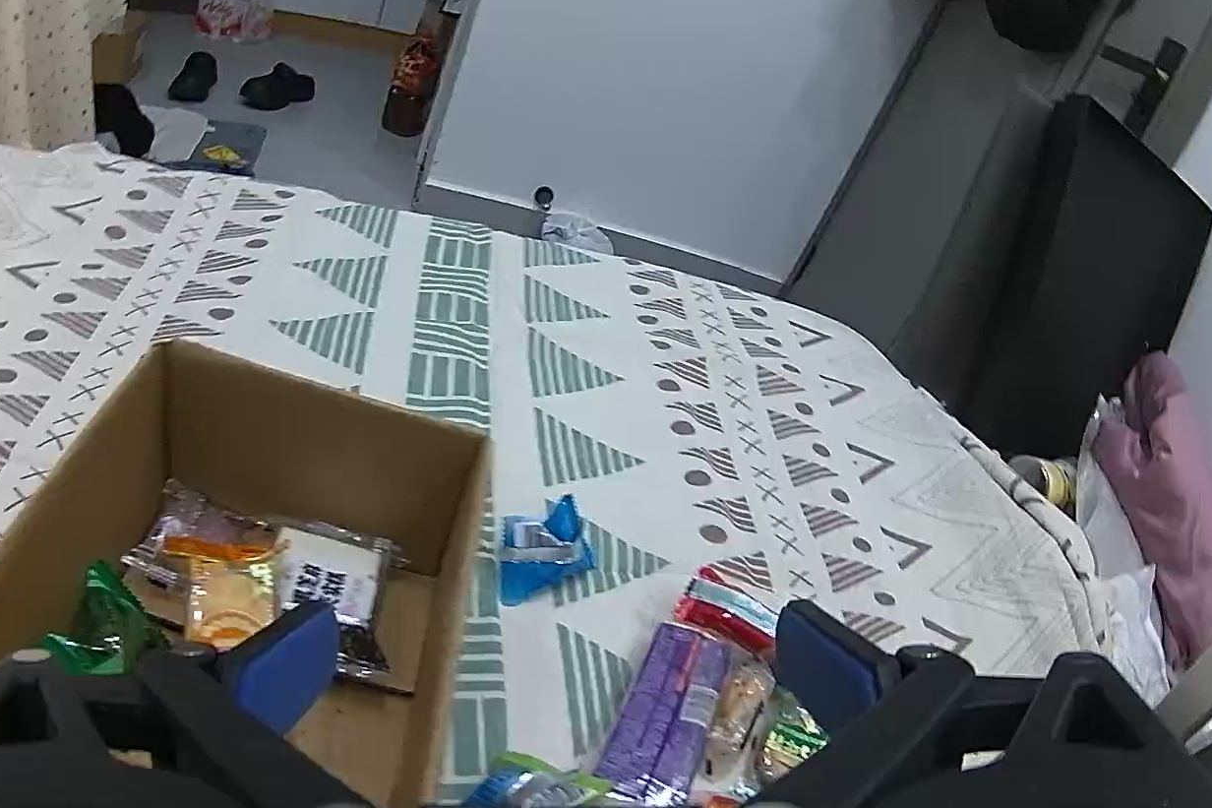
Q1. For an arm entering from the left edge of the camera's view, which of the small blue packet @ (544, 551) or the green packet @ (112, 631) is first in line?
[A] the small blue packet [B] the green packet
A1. B

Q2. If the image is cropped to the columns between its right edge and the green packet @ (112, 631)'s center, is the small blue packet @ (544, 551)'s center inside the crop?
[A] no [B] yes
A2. B

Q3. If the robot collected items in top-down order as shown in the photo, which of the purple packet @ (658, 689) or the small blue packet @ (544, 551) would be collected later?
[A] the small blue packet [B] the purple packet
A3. B

